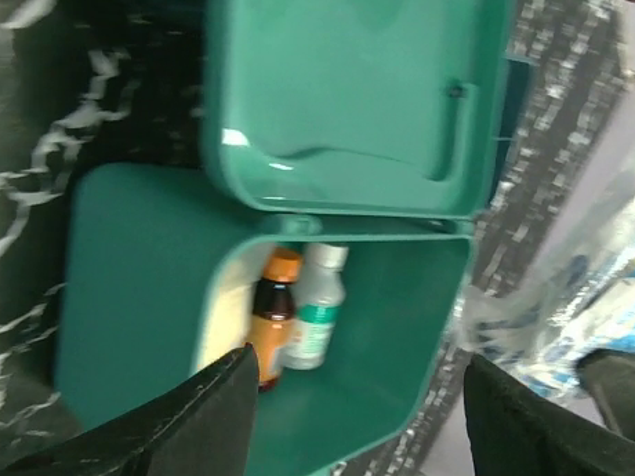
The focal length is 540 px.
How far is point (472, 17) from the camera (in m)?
0.333
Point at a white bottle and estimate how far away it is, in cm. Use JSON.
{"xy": [320, 293], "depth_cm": 39.2}
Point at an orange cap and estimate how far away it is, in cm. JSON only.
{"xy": [283, 266], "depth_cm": 35.9}
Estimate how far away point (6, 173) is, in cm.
24.4
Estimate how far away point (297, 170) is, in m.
0.234
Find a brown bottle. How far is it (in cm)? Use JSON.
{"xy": [274, 311], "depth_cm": 36.2}
